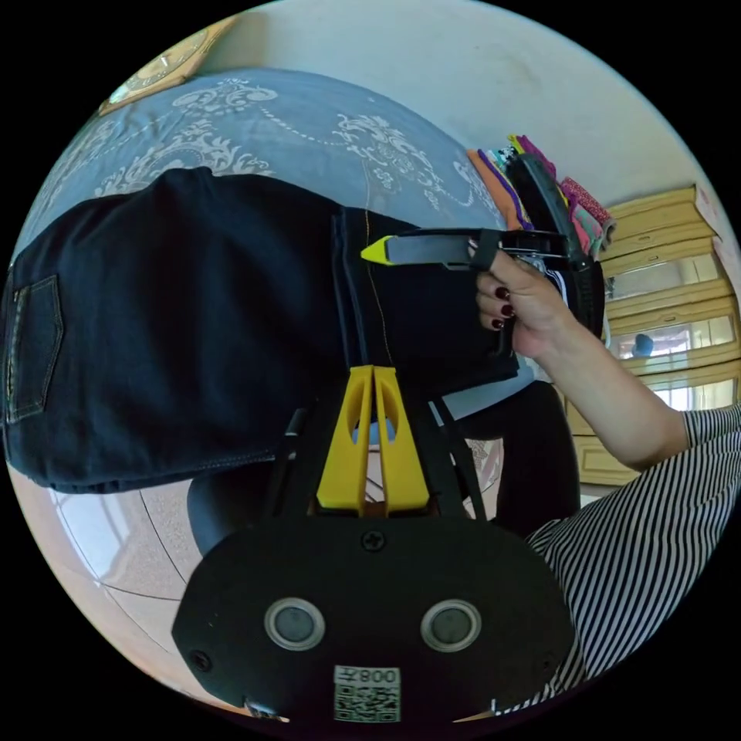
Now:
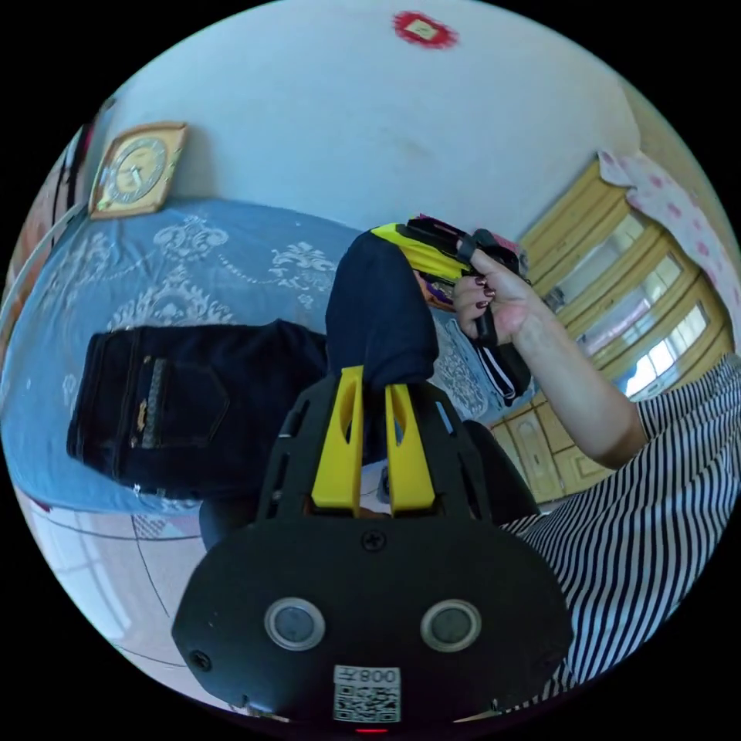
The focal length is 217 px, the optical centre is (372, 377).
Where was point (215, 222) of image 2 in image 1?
[261, 83]
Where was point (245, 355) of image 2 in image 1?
[290, 226]
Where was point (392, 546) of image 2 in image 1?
on the gripper
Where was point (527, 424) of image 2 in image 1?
hidden
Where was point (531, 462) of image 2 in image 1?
hidden
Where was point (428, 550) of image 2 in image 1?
on the gripper
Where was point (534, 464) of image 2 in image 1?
hidden
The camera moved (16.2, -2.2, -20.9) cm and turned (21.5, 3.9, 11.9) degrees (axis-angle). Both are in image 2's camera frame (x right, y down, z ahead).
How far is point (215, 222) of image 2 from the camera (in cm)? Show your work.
In image 1: (261, 83)
Lens distortion: too large to triangulate
Depth by eye ~ 71.7 cm
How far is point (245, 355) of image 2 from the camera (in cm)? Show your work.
In image 1: (290, 226)
Lens distortion: too large to triangulate
Depth by eye ~ 50.7 cm
